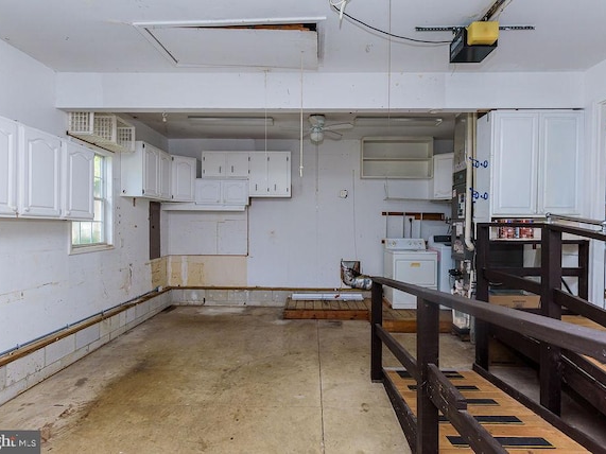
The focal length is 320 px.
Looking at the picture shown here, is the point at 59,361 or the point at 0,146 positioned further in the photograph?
the point at 59,361

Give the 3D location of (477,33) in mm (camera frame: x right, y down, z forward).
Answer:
(1226, -1364, 2230)

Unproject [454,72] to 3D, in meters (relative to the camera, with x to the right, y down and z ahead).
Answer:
(1.48, -1.50, 3.09)

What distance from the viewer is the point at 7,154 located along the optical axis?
2306 millimetres

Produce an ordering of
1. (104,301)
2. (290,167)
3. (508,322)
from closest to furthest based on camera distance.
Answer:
(508,322)
(104,301)
(290,167)

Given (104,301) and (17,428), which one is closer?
(17,428)

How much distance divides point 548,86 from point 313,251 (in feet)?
12.4

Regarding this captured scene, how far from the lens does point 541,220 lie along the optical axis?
3.20 m

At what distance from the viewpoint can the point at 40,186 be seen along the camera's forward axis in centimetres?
260

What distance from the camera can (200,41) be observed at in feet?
8.36

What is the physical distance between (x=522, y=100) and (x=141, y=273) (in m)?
5.19

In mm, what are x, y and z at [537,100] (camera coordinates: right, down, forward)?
(2305, -1246, 3104)

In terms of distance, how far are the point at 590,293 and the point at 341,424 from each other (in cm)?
271

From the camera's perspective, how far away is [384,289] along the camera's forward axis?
17.3 feet

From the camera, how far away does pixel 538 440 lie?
66.7 inches

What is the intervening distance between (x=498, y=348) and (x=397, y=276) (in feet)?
5.19

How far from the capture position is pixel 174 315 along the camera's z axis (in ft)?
16.1

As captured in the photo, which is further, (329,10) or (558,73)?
(558,73)

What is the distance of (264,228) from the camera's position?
5.59 metres

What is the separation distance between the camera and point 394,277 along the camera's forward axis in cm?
466

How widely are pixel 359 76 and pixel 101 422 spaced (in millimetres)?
3586

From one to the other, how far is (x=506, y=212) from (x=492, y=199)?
0.19 m

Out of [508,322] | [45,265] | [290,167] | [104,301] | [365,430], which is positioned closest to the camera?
[508,322]
